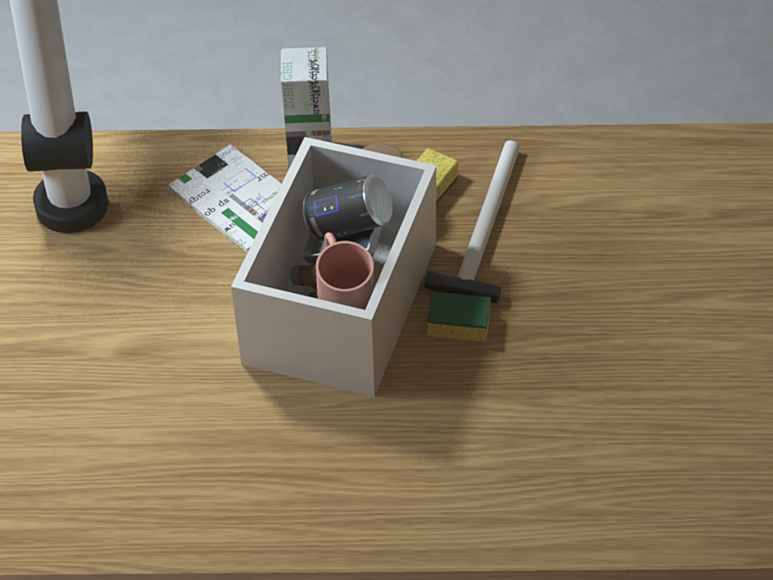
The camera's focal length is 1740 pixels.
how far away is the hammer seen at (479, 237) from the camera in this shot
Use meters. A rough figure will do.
approx. 2.6 m
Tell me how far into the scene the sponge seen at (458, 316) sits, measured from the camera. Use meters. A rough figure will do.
approx. 2.5 m
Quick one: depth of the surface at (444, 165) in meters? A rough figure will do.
approx. 2.7 m
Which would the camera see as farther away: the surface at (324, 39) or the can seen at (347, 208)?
the surface at (324, 39)
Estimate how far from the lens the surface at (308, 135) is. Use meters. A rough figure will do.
approx. 2.7 m
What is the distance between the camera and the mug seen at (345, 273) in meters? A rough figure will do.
approx. 2.4 m
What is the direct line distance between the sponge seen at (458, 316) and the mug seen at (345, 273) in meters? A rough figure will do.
approx. 0.2 m
